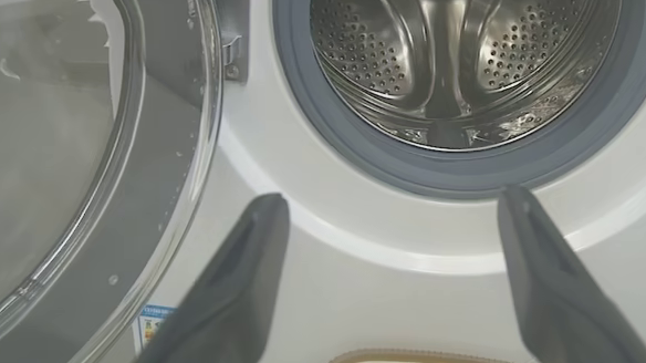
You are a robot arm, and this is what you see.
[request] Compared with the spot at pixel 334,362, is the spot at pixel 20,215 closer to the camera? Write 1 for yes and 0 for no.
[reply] 1
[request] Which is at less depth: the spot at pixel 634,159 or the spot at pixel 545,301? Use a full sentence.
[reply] Of the spot at pixel 634,159 and the spot at pixel 545,301, the shallower in depth is the spot at pixel 545,301.
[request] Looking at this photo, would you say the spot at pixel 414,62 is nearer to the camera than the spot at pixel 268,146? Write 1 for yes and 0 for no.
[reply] 0
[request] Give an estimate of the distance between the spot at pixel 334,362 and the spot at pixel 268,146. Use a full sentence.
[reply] The segment joining the spot at pixel 334,362 and the spot at pixel 268,146 has a length of 22 centimeters.
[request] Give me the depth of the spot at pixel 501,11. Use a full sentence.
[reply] The spot at pixel 501,11 is at a depth of 76 centimeters.
